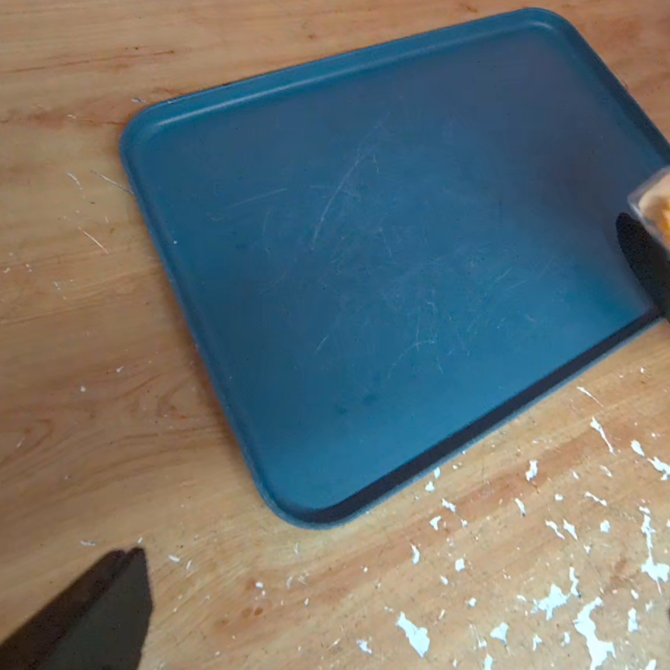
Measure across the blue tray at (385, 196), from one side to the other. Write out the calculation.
True span ~ 27.5 cm
Opposite edges: (355, 51), (505, 419)
Span in pixels = sqrt((505 - 355)**2 + (419 - 51)**2) = 397 px
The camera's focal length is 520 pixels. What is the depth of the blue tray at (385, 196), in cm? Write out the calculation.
Depth = focal length * true span / span in pixels = 520 * 27.5 / 397 = 36.0 cm
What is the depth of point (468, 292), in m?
0.337
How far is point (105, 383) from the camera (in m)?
0.273
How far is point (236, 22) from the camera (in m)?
0.400
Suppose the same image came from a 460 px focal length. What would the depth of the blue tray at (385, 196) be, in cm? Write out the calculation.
Depth = focal length * true span / span in pixels = 460 * 27.5 / 397 = 31.9 cm
